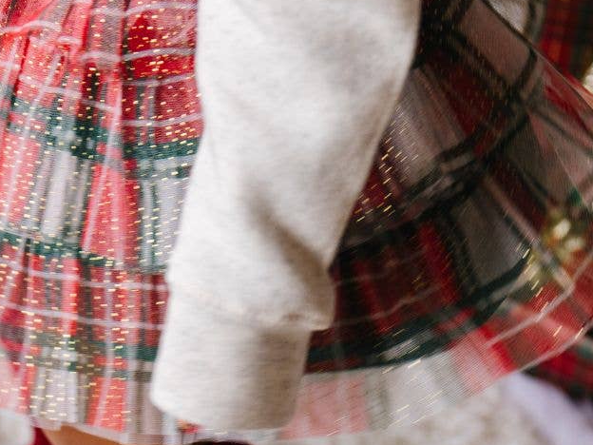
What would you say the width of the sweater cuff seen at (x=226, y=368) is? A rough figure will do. roughly 6 cm
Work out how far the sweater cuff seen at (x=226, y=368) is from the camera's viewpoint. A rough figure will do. roughly 73 cm
